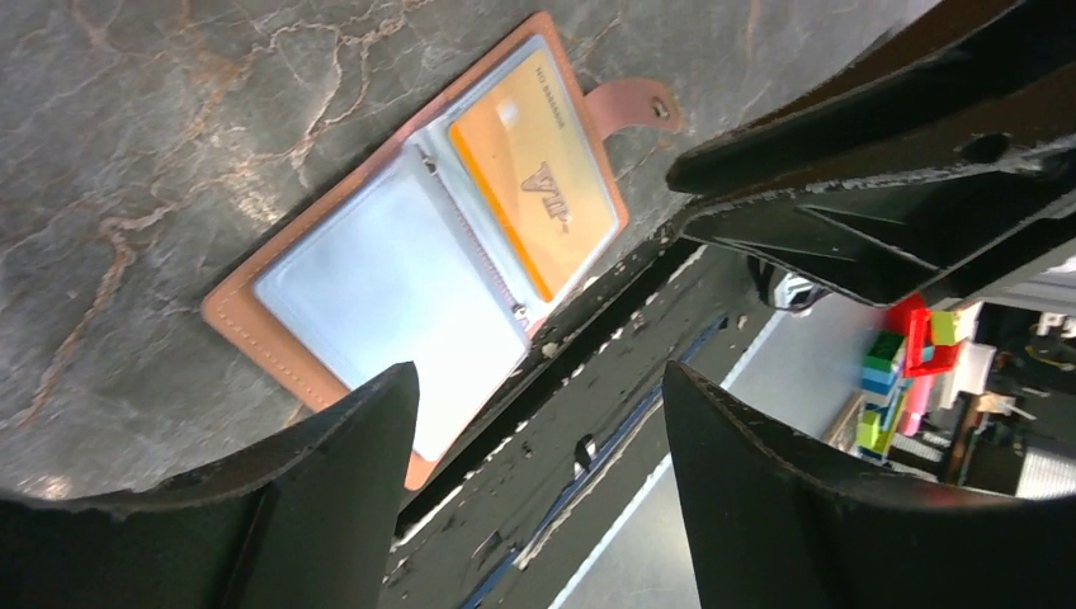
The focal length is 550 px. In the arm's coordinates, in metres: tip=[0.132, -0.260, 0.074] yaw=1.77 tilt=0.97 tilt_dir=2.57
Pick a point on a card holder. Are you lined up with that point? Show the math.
Card holder: at (424, 267)
Where the gripper would land if lowered straight down: (415, 329)
Gap right in the picture ~ 0.004 m
Gap up in the picture ~ 0.021 m
Picture right, in the arm's axes = (cos(yaw), sin(yaw)) = (cos(1.77), sin(1.77)) = (-0.198, 0.980)
Picture up, in the arm's axes = (-sin(yaw), cos(yaw)) = (-0.980, -0.198)
Move = gap right * picture right + gap up * picture up = 0.004 * (-0.198, 0.980) + 0.021 * (-0.980, -0.198) = (-0.021, 0.000) m
Target = tip + move = (0.132, -0.260) + (-0.021, 0.000) = (0.111, -0.260) m
Distance to move = sqrt((-0.021)**2 + 0.000**2) = 0.021 m
Lined up (within 0.02 m)? 0.021 >= 0.02, so no
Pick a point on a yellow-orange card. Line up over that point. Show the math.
Yellow-orange card: at (517, 136)
Where the gripper would land if lowered straight down: (415, 329)
Gap right in the picture ~ 0.045 m
Gap up in the picture ~ 0.065 m
Picture right, in the arm's axes = (cos(yaw), sin(yaw)) = (cos(1.77), sin(1.77)) = (-0.198, 0.980)
Picture up, in the arm's axes = (-sin(yaw), cos(yaw)) = (-0.980, -0.198)
Move = gap right * picture right + gap up * picture up = 0.045 * (-0.198, 0.980) + 0.065 * (-0.980, -0.198) = (-0.073, 0.031) m
Target = tip + move = (0.132, -0.260) + (-0.073, 0.031) = (0.059, -0.229) m
Distance to move = sqrt((-0.073)**2 + 0.031**2) = 0.079 m
Already lined up (within 0.02 m)? 0.079 >= 0.02, so no
